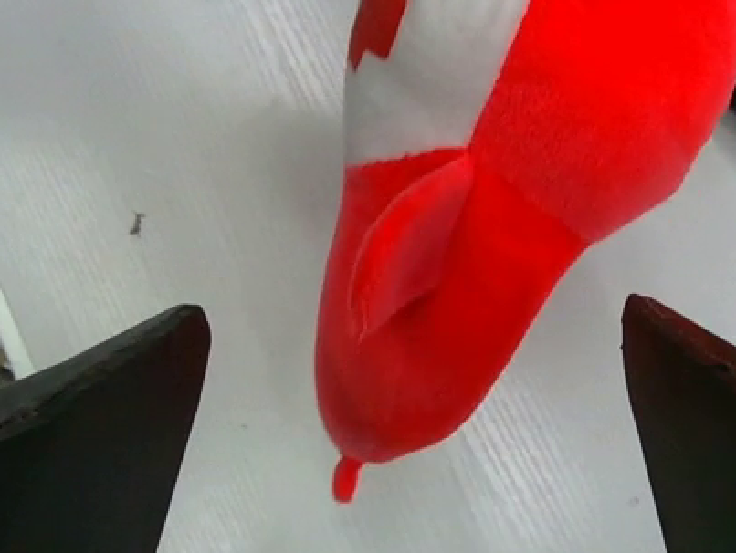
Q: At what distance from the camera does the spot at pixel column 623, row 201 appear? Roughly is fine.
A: 17 cm
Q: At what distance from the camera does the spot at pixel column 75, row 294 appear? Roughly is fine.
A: 37 cm
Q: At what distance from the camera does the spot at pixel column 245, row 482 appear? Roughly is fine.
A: 37 cm
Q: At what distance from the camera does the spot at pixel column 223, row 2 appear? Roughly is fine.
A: 39 cm
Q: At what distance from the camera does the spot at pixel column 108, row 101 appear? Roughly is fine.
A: 38 cm
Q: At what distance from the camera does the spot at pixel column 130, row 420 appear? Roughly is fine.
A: 12 cm
